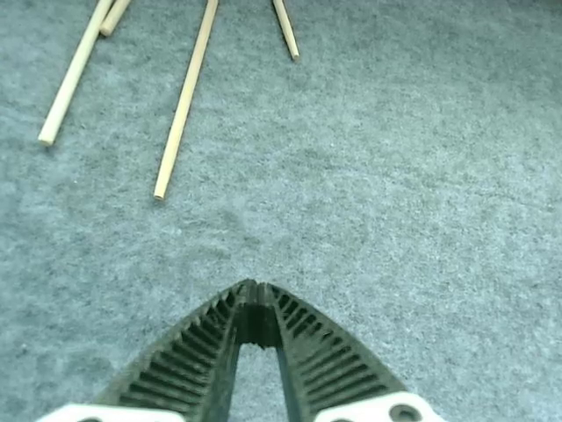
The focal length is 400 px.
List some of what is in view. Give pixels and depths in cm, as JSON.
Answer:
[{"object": "chopstick", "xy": [185, 98], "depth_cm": 21.1}]

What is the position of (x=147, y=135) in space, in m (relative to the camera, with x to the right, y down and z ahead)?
(-0.065, -0.036, 0.200)

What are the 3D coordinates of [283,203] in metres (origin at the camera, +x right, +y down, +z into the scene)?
(0.002, -0.002, 0.202)

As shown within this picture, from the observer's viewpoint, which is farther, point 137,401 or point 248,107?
point 248,107

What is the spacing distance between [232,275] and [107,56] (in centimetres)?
13.5

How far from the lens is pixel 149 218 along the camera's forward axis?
18.3 cm

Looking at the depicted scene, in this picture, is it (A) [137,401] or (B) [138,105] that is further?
(B) [138,105]

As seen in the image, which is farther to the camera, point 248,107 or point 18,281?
point 248,107

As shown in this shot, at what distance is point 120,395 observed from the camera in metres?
0.080

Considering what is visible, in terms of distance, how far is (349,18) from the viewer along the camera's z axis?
0.272 m

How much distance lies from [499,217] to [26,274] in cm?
24.1

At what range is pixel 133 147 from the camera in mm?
196

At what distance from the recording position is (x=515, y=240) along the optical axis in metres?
0.229

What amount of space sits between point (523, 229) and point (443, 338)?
90 millimetres

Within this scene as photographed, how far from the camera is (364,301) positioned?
19.2cm

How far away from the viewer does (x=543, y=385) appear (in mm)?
196

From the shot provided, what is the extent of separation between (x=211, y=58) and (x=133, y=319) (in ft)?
0.490

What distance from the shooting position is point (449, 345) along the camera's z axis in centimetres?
19.2
